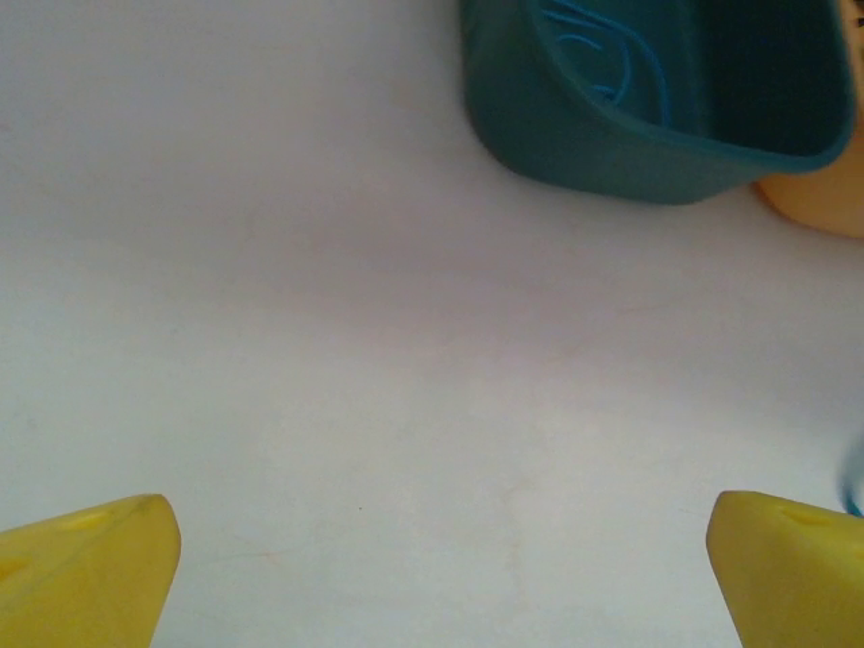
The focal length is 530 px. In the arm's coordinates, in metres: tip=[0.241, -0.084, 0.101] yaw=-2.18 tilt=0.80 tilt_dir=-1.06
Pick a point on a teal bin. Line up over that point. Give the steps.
Teal bin: at (672, 101)
Where the gripper would land: (331, 494)
Error right in the image ≈ 0.166 m
Error up in the image ≈ 0.187 m
Image right, in the arm's axes = (cos(yaw), sin(yaw)) = (cos(-2.18), sin(-2.18)) = (-0.572, -0.820)
Image up, in the arm's axes = (-sin(yaw), cos(yaw)) = (0.820, -0.572)
Move = error right × image right + error up × image up = 0.166 × (-0.572, -0.820) + 0.187 × (0.820, -0.572) = (0.058, -0.243) m
Target = tip + move = (0.241, -0.084) + (0.058, -0.243) = (0.299, -0.327) m
Length of the move = √(0.058² + (-0.243)²) = 0.250 m
Already lined up (within 0.02 m)? 0.250 ≥ 0.02, so no
